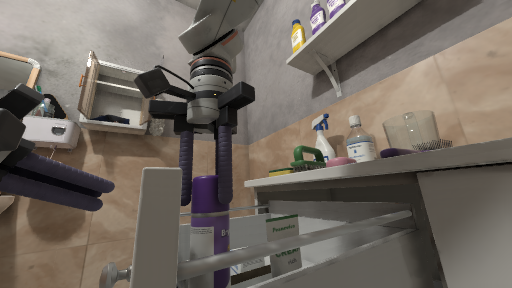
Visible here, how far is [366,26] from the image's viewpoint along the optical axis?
0.702m

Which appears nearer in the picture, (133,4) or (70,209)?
(70,209)

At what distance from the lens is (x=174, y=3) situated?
1509 millimetres

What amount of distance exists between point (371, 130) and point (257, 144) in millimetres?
840

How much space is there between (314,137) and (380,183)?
661 millimetres

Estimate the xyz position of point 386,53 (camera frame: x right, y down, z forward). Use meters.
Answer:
(0.500, -0.347, 0.694)

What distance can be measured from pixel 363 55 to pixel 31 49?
5.505 ft

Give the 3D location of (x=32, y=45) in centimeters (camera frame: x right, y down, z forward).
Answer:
(-120.6, -53.1, 97.7)

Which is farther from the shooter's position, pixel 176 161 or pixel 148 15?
pixel 148 15

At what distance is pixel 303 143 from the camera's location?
3.315ft

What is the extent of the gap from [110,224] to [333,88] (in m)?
1.349

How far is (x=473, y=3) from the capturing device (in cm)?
51.3

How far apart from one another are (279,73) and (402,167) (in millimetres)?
1145

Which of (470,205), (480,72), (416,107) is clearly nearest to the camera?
(470,205)

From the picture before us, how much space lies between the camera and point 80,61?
1.071 metres

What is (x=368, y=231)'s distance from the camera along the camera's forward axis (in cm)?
34.2

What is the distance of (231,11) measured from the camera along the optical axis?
0.255 meters

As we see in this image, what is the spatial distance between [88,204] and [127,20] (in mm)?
1571

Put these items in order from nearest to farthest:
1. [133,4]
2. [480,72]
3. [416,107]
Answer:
[480,72] → [416,107] → [133,4]

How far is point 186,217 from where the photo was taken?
1.161 meters

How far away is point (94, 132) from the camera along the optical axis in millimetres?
1022

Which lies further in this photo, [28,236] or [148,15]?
[148,15]

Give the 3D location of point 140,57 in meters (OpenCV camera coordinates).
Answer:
(-0.803, -0.601, 1.258)
